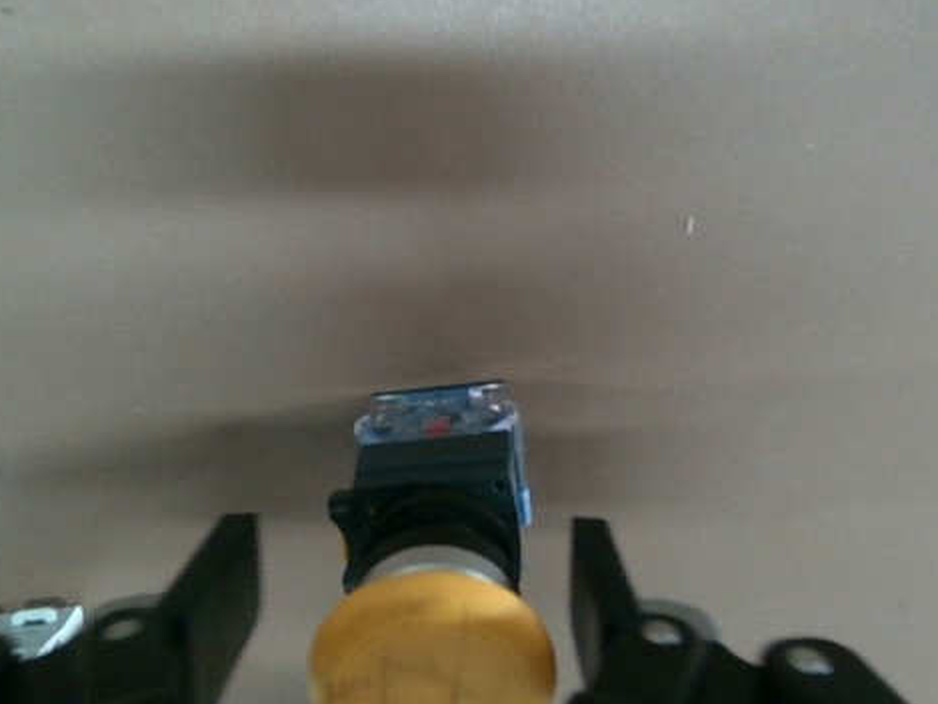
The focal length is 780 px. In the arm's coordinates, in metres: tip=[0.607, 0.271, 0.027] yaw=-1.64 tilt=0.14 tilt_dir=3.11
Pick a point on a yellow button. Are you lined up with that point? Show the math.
Yellow button: at (435, 663)
Going straight down, the gripper lands at: (420, 556)
Error right in the image ≈ 0.005 m
Error up in the image ≈ 0.014 m (measured in the arm's xy plane; from this camera angle, the point appears below the landing spot)
Image right, in the arm's axes = (cos(yaw), sin(yaw)) = (cos(-1.64), sin(-1.64)) = (-0.069, -0.998)
Image up, in the arm's axes = (-sin(yaw), cos(yaw)) = (0.998, -0.069)
Move = error right × image right + error up × image up = 0.005 × (-0.069, -0.998) + 0.014 × (0.998, -0.069) = (0.014, -0.006) m
New position = tip + move = (0.607, 0.271) + (0.014, -0.006) = (0.621, 0.265) m
Distance to move = √(0.014² + (-0.006)²) = 0.015 m
Lined up (within 0.02 m)? 0.015 < 0.02, so yes
